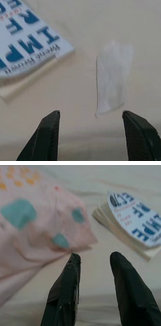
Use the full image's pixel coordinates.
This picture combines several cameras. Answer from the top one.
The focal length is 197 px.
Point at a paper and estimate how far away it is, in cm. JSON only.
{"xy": [113, 75], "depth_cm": 30.4}
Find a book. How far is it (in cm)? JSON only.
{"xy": [8, 42], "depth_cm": 32.9}
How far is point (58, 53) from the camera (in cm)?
32.3
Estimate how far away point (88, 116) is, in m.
0.284
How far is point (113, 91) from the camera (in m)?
0.292
